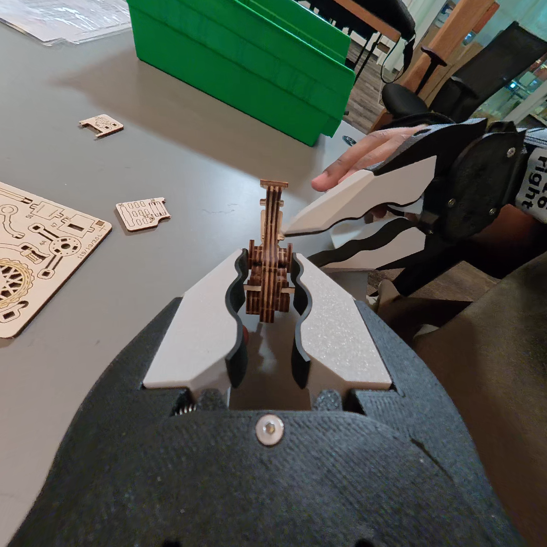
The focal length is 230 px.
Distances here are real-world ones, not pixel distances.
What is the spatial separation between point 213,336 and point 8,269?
149 mm

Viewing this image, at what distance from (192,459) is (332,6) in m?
1.734

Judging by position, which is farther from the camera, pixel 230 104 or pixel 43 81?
pixel 230 104

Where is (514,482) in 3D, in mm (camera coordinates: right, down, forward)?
(133, 115, 126)

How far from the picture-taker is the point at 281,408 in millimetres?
153

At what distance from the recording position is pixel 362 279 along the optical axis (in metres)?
0.247

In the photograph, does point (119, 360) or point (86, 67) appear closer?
point (119, 360)

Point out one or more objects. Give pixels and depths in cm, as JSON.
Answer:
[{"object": "pale slotted stalk", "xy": [271, 207], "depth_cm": 14.3}, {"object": "large laser-cut wooden sheet", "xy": [44, 251], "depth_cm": 14.6}, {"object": "grey table", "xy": [165, 153], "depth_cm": 23.4}, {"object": "small dark layered wooden model", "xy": [267, 284], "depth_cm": 13.6}]

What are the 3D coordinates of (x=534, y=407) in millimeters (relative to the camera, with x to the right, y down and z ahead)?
(162, 83, 142)

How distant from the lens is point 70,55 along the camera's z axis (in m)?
0.258

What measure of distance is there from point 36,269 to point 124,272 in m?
0.045

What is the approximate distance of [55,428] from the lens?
11.1 centimetres

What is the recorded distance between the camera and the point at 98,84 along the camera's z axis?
0.819ft

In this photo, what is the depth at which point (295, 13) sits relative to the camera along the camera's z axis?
376 millimetres

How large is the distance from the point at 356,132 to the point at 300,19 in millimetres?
200

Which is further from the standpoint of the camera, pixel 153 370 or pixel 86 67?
pixel 86 67

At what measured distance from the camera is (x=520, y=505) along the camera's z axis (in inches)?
4.74

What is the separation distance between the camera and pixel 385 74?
12.789 ft
